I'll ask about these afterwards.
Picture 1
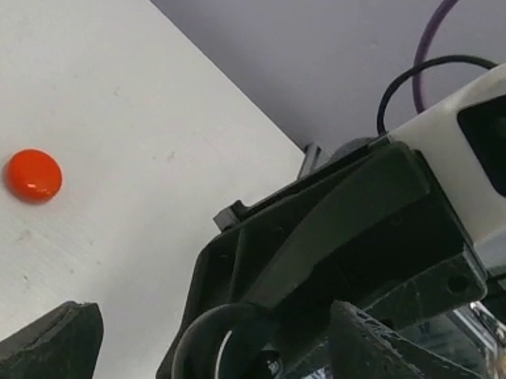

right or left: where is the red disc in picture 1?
left

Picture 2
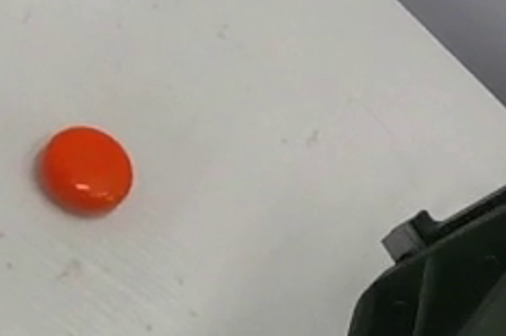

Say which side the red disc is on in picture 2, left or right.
left

